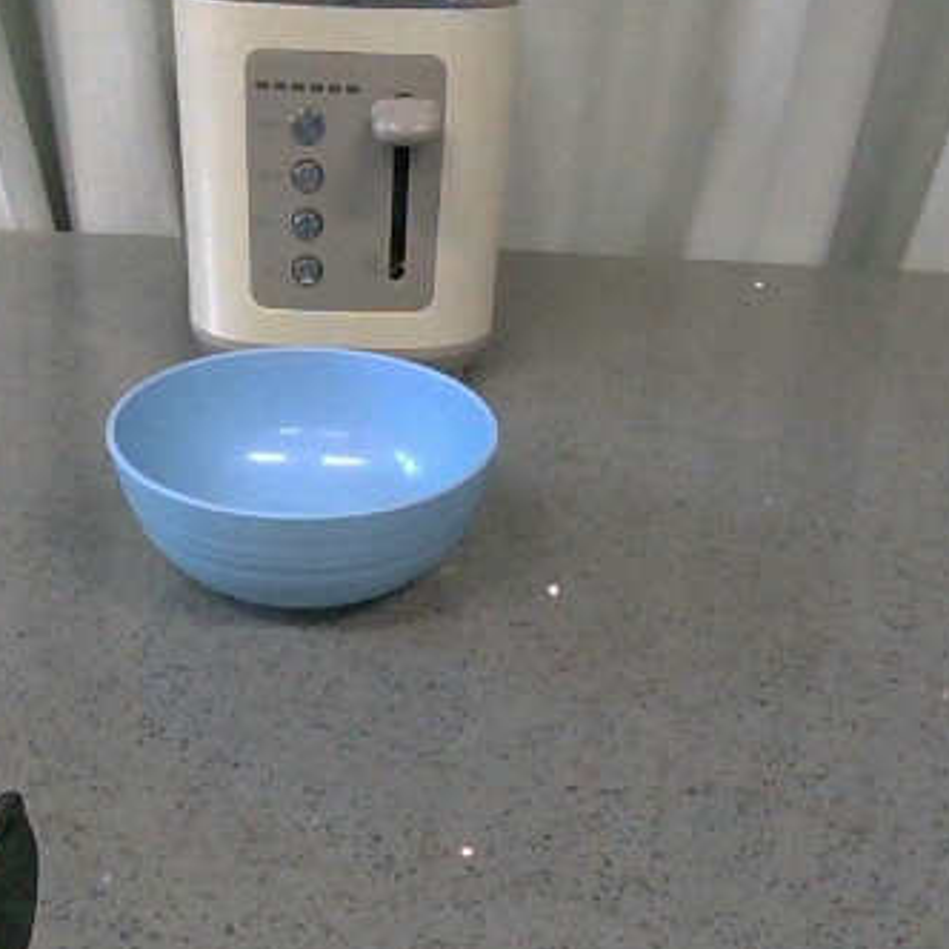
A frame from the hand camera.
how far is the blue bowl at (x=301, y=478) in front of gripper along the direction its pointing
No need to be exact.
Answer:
about 0.35 metres
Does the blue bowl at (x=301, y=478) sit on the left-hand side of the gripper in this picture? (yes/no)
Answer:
yes
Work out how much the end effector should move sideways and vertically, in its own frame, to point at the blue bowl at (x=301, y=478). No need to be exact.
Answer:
left by 0.05 metres and down by 0.12 metres
